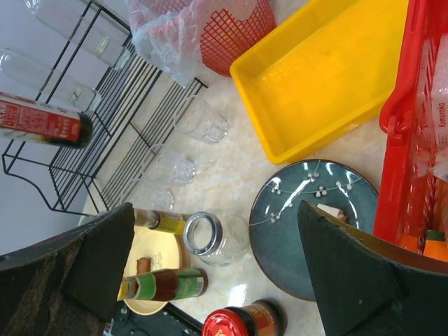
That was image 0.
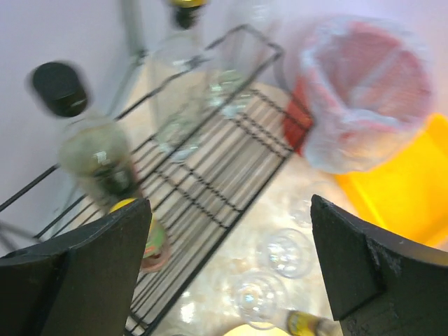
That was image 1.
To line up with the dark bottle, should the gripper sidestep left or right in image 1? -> left
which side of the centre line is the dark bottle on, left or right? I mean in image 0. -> left
